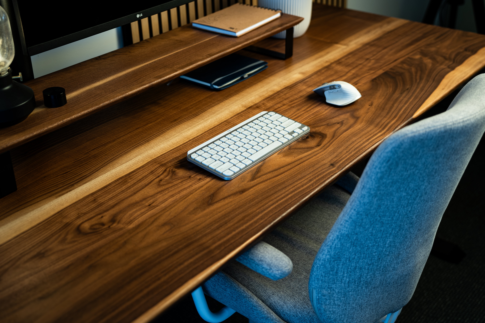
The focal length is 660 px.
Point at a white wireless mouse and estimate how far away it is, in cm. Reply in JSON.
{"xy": [338, 92], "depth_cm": 171.9}
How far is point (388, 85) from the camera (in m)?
1.793
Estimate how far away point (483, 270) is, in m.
2.129
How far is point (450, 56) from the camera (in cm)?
195.6
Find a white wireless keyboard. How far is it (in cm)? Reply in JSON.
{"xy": [247, 144], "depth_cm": 153.8}
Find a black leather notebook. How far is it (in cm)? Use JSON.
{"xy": [226, 71], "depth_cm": 186.8}
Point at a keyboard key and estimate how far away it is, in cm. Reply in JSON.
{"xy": [265, 150], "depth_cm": 152.1}
